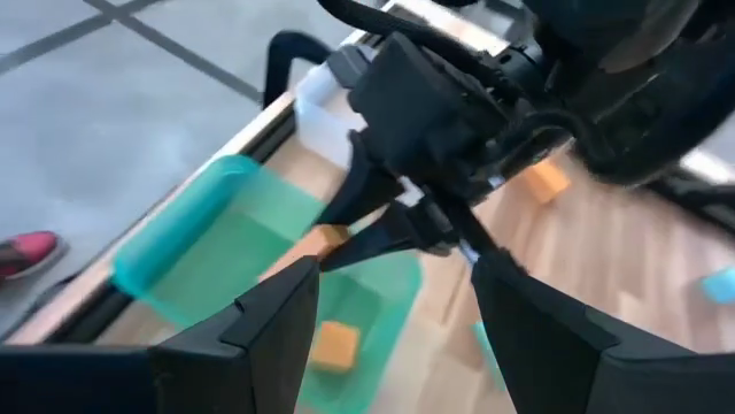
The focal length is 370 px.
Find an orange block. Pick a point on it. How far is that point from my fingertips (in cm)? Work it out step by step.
Where the fingertips would meet: at (404, 275), depth ≈ 11.0 cm
Orange block: at (333, 355), depth ≈ 27.0 cm
Forward = object depth - fingertip depth = 27.0 - 11.0 = 16.0 cm
Right of the fingertips ≈ -3.7 cm
Down from the fingertips ≈ 8.6 cm
Straight-line distance = √(forward² + right² + down²) = √(16.0² + (-3.7)² + 8.6²) = 18.5 cm
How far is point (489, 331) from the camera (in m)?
0.10
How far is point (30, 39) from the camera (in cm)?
146.0
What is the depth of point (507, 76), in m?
0.17
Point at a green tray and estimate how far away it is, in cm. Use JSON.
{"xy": [195, 259], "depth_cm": 30.8}
